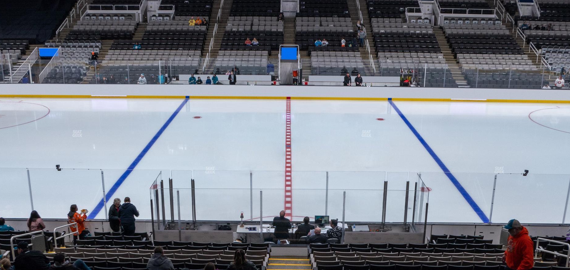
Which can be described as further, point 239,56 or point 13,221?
point 239,56

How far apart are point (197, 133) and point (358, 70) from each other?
9.91m

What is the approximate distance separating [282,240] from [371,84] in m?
15.1

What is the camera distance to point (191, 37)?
27.1 metres

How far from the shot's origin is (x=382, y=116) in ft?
63.1

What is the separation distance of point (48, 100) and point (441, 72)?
58.3 feet

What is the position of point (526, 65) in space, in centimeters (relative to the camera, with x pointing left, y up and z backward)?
(-1096, 314, -2235)

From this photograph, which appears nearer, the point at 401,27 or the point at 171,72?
the point at 171,72

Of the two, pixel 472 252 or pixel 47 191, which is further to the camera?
pixel 47 191

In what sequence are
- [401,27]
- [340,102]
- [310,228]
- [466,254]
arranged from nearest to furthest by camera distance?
[466,254] → [310,228] → [340,102] → [401,27]

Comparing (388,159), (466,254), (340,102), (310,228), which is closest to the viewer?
(466,254)

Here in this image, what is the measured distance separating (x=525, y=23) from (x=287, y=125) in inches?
768

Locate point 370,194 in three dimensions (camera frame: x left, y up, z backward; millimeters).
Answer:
(-1583, -1104, -9027)

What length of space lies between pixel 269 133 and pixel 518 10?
22671 millimetres

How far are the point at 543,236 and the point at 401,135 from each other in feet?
23.9

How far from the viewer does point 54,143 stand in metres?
14.9

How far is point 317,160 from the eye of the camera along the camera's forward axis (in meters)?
13.5

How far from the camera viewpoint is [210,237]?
9126mm

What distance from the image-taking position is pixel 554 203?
9415 millimetres

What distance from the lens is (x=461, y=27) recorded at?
28.6 meters

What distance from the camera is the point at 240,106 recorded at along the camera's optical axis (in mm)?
21141

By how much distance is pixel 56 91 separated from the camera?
73.3 ft

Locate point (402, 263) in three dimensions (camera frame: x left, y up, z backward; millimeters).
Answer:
(-1632, -1773, -6771)
